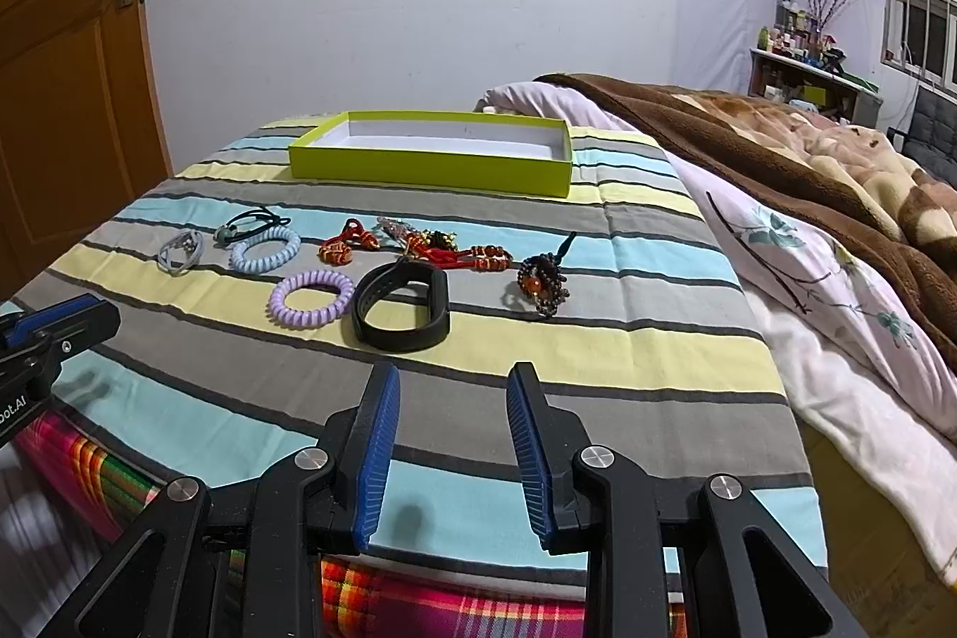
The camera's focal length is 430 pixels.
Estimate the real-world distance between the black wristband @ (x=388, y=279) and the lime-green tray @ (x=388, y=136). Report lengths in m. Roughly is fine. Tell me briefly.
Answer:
The distance separating the black wristband @ (x=388, y=279) and the lime-green tray @ (x=388, y=136) is roughly 0.33 m.
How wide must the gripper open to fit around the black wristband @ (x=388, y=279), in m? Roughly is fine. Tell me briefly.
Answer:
The real width of the black wristband @ (x=388, y=279) is roughly 0.05 m.
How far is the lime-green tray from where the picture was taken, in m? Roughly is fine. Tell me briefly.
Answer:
The lime-green tray appears at a camera distance of 0.53 m.
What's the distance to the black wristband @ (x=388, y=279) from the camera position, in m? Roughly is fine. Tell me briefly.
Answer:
The black wristband @ (x=388, y=279) lies at roughly 0.26 m from the camera.
